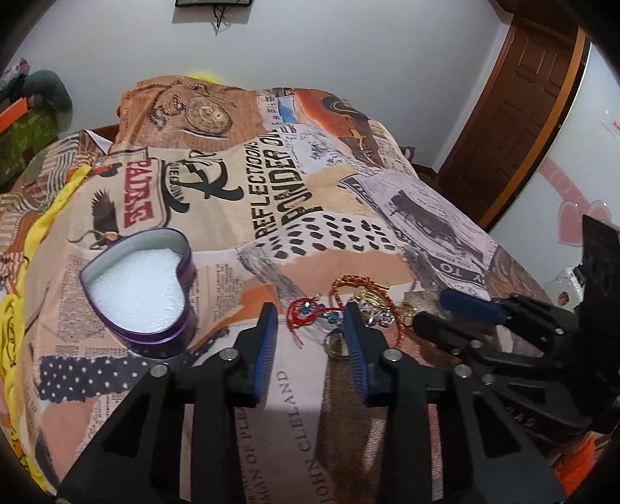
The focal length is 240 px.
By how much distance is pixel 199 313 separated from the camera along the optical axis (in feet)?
0.550

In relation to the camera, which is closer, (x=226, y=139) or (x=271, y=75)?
(x=226, y=139)

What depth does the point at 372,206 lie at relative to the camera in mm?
256

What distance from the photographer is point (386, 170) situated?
412mm

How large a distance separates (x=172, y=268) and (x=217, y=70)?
1.353 meters

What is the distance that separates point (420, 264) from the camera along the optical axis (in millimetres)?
212

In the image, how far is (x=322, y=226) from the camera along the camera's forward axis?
0.207 m

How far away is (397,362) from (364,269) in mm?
118

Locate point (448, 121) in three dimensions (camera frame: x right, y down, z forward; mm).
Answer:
(1216, -1129, 1617)

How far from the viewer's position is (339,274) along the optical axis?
0.588 feet

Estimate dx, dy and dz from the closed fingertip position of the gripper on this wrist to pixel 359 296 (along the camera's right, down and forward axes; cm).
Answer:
(3.5, -0.2, 3.8)

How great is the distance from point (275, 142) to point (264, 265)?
0.904 ft

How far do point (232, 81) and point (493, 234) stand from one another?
5.498 feet

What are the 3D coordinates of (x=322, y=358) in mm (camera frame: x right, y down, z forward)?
(7, 64, 132)

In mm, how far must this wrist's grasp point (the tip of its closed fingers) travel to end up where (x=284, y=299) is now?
29

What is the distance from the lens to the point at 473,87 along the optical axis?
1.336 metres

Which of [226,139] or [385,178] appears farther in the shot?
[226,139]

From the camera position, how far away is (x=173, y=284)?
14.6 centimetres

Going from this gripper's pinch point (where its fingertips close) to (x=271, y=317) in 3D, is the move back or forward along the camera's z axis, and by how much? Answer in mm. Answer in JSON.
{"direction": "back", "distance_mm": 22}

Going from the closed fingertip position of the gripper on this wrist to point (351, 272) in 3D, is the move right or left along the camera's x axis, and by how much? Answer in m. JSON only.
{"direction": "right", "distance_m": 0.032}

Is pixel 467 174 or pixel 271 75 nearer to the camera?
pixel 271 75

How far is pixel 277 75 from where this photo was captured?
1100mm

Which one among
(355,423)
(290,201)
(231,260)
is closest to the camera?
(355,423)

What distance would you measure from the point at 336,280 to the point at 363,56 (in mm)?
1566

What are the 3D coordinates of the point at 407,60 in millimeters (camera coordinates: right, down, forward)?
(661, -1294, 1136)

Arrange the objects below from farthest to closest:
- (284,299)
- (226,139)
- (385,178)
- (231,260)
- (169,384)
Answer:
(226,139)
(385,178)
(231,260)
(284,299)
(169,384)

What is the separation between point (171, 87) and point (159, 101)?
0.206 feet
